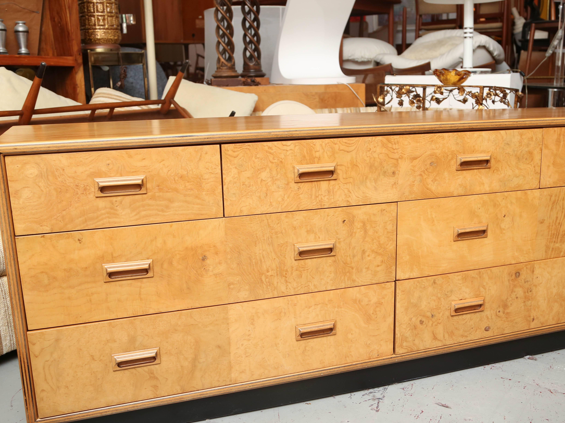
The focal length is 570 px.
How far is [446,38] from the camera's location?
494 centimetres

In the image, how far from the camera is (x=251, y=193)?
1.40 m

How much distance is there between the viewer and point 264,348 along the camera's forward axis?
1.47 m

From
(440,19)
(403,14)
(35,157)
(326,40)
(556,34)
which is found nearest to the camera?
(35,157)

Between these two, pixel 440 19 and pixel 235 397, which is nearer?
pixel 235 397

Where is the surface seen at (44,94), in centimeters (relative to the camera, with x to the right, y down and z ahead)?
(-102, -51, 253)

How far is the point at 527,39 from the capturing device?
537 centimetres

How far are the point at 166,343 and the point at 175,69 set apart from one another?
5659mm

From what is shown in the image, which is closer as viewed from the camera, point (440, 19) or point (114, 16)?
point (114, 16)

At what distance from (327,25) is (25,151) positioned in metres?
2.40

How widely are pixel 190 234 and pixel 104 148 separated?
277 mm

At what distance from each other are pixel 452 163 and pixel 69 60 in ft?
8.18

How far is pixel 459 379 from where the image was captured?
165cm

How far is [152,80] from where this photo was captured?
3.48m

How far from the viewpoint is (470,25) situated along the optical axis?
273 centimetres

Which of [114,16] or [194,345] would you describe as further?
[114,16]

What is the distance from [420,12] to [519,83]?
402 cm

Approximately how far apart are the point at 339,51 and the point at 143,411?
2.67 meters

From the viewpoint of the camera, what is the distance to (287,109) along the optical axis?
2615mm

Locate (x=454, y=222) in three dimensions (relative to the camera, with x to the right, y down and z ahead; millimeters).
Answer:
(482, 30, 1572)

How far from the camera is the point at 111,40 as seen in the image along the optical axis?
11.7 feet

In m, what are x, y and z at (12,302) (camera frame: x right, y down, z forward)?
(-0.59, 0.20, 1.29)

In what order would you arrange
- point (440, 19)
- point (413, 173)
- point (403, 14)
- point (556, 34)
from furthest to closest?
point (440, 19) → point (403, 14) → point (556, 34) → point (413, 173)
